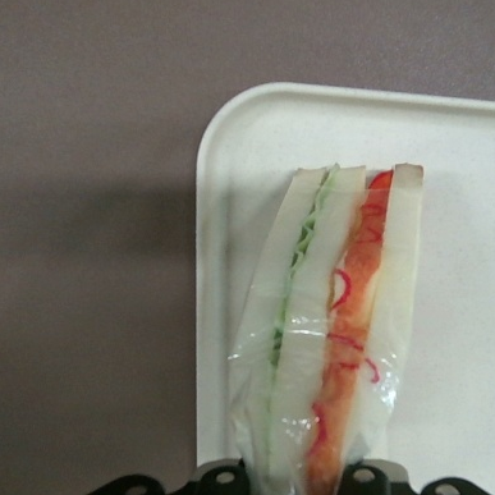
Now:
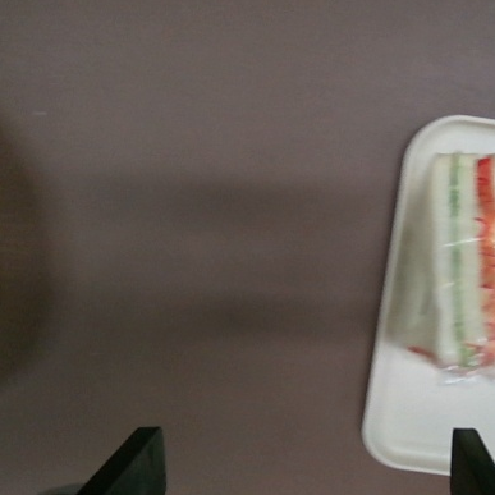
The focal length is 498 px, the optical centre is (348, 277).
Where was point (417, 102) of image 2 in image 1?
[212, 68]
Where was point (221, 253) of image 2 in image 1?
out of view
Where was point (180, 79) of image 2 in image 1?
out of view
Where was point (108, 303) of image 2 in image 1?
out of view
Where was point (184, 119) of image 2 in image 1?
out of view
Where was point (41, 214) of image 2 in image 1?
out of view
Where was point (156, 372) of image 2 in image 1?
out of view
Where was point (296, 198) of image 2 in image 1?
[36, 239]
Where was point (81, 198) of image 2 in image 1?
out of view
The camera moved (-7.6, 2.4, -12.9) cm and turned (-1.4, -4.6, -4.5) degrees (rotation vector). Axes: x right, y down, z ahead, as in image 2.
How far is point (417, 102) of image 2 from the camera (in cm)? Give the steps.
In image 1: (212, 68)
Lens distortion: small
With the camera's turn undone = (212, 68) rotated by (1.4, 4.6, 4.5) degrees = (270, 49)
Parallax in x = 270 - 417 = -147 px
Pixels from centre = 270 - 348 = -78 px
Depth = (focal length × move right - pixels from centre × move ahead) / parallax = (498 × (-7.6) - (-78) × (-12.9)) / (-147) = (-3784.8 - 1006.2) / (-147) = -4791 / (-147) = 32.6 cm
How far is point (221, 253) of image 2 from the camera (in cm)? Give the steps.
In image 1: out of view, so can't triangulate
Depth ≈ 36.0 cm
